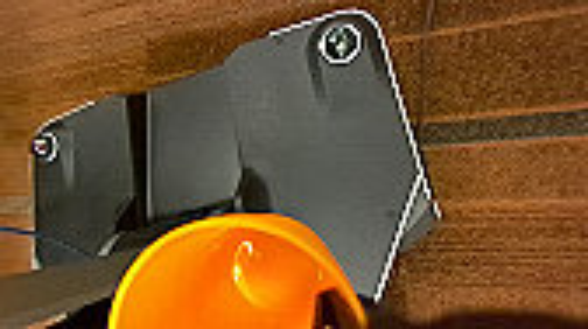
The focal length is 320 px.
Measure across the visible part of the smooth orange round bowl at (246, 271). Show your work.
True size ≈ 7.1 cm
Endpoints: (127, 271), (341, 271)
Size in pixels = 341 - 127 = 214 px
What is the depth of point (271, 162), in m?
0.44
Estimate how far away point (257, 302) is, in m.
0.16
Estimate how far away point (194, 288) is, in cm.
13.5
